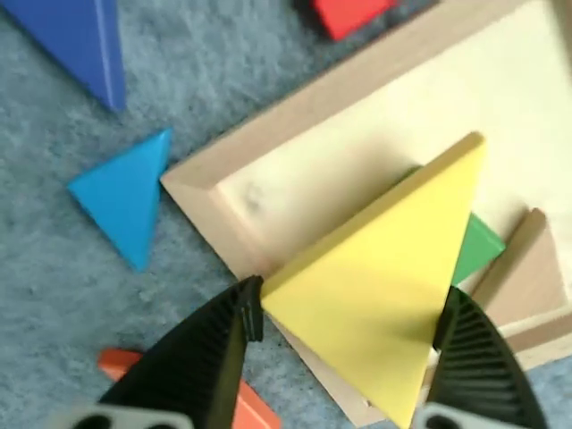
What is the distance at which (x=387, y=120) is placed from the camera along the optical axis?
0.360ft

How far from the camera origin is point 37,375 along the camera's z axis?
163mm

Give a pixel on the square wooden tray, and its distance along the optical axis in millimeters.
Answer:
(294, 115), 104 millimeters

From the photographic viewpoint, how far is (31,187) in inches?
4.91

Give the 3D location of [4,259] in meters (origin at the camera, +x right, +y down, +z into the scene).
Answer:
(-0.100, 0.015, 0.137)

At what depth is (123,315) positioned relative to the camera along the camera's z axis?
0.15m

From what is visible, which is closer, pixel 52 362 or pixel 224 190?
pixel 224 190

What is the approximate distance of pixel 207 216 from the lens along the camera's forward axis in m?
0.12

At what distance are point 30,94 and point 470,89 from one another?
120mm

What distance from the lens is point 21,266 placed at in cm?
13.8

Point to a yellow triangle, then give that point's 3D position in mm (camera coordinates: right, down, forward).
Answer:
[384, 294], at (23, 21, 106)

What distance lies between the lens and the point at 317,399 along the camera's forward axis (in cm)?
16.3

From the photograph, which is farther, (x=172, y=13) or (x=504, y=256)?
(x=504, y=256)

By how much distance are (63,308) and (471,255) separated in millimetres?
140

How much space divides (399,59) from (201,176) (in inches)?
2.36

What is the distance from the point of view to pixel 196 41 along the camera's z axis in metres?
0.10

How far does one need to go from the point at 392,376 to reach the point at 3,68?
14.0 centimetres

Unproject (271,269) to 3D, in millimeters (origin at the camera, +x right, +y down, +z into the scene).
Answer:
(-8, 17, 128)

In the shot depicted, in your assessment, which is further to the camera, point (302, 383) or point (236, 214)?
point (302, 383)
